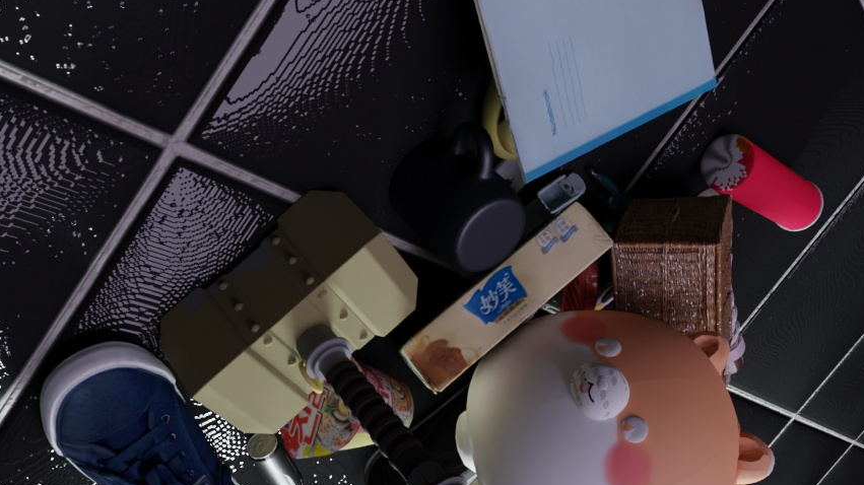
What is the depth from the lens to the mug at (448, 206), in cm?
78.9
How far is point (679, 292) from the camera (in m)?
0.936
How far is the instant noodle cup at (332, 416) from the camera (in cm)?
88.2
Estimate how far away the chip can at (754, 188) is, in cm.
113.7
